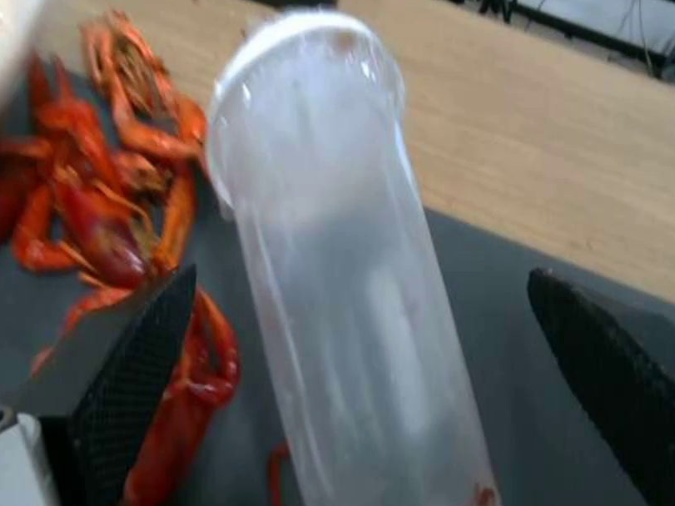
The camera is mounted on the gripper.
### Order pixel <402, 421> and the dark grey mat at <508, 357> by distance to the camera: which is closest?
Pixel <402, 421>

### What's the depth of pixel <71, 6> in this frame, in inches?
About 11.2 in

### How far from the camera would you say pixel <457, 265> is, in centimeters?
About 22.6 cm

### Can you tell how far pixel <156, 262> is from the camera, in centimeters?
About 16.9 cm

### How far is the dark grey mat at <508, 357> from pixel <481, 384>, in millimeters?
About 22 mm

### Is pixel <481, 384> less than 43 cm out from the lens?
Yep

